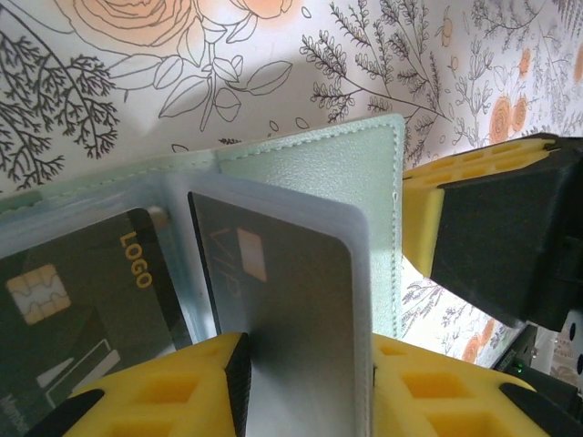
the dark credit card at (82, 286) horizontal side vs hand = left
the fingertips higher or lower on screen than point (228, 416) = higher
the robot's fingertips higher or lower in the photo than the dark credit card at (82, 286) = lower
